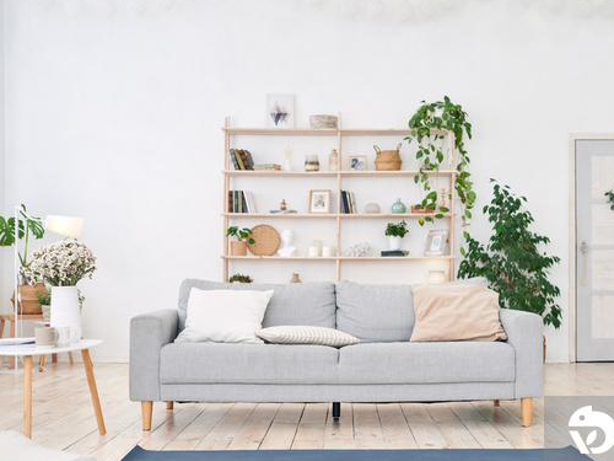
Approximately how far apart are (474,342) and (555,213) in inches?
116

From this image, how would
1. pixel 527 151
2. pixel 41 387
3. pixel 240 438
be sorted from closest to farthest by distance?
pixel 240 438 → pixel 41 387 → pixel 527 151

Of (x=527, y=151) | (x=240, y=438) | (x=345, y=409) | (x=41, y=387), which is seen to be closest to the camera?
(x=240, y=438)

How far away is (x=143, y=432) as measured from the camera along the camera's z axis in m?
3.54

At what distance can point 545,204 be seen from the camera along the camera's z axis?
6184 mm

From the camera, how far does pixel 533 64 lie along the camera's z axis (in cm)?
624

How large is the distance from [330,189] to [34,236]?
266 centimetres

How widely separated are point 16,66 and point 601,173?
545 cm

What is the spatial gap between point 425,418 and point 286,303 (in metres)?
1.07

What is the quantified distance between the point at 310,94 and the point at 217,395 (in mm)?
3490

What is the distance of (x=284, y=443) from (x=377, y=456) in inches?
20.7

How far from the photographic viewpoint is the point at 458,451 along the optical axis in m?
3.05

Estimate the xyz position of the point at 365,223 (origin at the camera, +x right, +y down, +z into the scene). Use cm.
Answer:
(54, -7, 624)

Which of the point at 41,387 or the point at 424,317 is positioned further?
the point at 41,387

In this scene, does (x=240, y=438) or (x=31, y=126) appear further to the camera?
(x=31, y=126)

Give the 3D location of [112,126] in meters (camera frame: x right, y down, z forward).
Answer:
(-1.77, -0.95, 6.40)

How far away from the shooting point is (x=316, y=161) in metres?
6.12

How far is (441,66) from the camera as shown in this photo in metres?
6.27

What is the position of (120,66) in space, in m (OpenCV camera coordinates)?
(-1.69, -1.49, 6.42)

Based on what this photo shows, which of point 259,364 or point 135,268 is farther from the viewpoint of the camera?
point 135,268

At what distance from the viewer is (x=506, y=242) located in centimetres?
590

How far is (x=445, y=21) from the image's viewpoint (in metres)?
6.29

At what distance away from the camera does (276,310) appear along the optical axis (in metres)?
4.15
